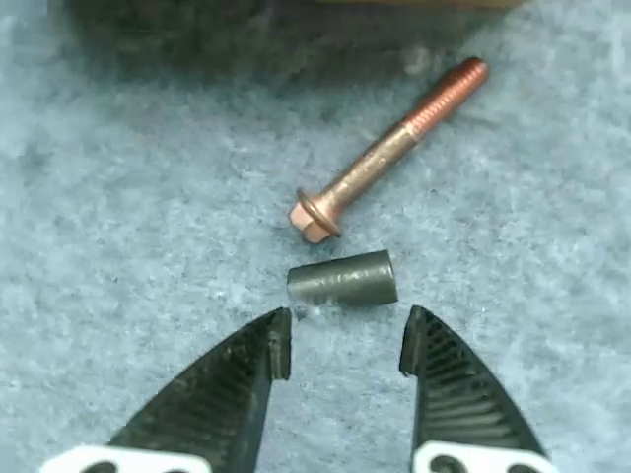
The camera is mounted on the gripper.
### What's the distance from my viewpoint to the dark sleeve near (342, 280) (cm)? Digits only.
14.1

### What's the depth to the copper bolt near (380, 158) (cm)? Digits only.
13.6

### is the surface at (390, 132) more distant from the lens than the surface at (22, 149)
No.

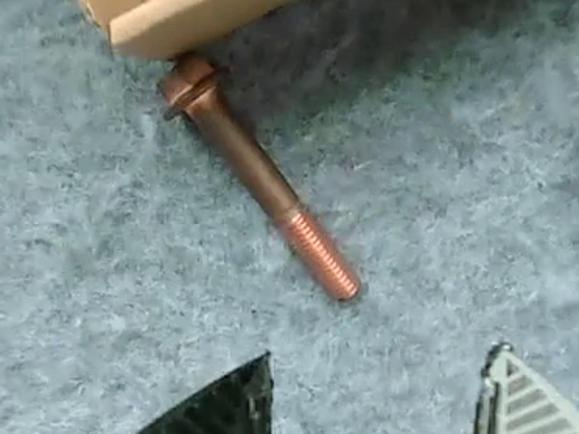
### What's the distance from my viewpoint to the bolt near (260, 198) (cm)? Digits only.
18.4

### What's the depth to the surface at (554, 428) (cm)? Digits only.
10.2

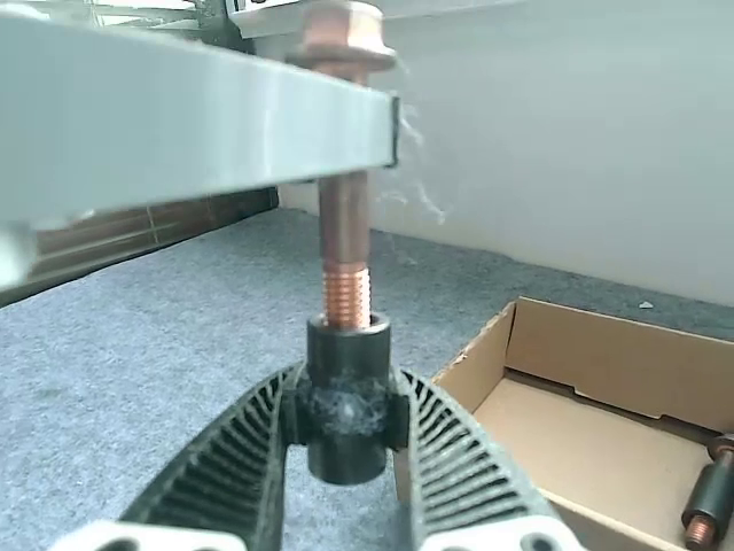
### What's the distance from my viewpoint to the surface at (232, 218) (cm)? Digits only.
76.2

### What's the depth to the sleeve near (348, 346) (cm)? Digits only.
10.4

